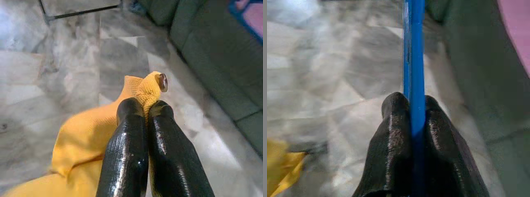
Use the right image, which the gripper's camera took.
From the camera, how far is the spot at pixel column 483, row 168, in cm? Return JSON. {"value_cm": 75.0}
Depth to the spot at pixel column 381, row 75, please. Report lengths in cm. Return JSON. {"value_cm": 87.7}
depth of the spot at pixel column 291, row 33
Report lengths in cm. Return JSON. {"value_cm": 92.0}
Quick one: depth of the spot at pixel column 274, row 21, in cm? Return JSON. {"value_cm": 94.0}
